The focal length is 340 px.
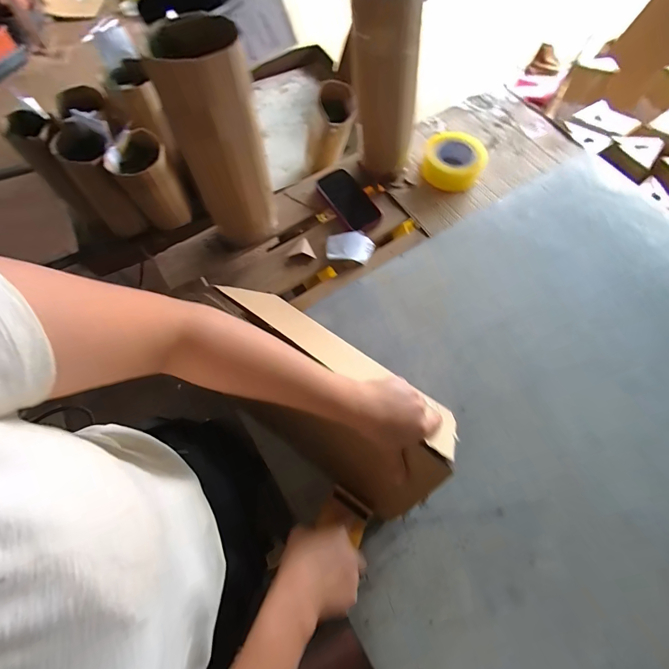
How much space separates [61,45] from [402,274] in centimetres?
255.9

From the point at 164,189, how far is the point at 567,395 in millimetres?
966

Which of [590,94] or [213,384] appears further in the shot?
[590,94]

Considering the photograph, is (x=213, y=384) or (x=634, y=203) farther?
(x=634, y=203)

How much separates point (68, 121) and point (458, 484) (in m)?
1.102

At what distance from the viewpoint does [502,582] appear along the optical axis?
1.522ft

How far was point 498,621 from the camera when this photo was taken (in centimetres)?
44.9

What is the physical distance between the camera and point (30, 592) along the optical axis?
0.129m

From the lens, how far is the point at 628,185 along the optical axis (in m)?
0.734

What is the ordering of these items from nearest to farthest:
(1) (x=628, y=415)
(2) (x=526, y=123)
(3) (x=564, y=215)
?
(1) (x=628, y=415), (3) (x=564, y=215), (2) (x=526, y=123)

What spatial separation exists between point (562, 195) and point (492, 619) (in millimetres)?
754

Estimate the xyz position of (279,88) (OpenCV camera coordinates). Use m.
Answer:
(-0.218, -0.973, 1.333)

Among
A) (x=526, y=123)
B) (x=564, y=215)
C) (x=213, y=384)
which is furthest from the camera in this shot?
(x=526, y=123)

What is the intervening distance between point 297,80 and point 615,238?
1.273 m

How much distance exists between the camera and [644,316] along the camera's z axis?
1.985 feet

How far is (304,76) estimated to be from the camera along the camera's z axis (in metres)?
1.350

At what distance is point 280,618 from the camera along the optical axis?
29.5 centimetres

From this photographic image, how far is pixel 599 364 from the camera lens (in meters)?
0.572

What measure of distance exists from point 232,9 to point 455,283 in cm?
52.8

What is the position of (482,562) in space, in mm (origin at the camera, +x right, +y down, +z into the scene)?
(207, 318, 470)

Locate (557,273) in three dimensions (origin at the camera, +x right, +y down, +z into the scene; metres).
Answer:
(0.426, -0.116, 0.643)

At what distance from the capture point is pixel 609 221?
0.676 meters

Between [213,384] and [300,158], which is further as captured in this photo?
[300,158]
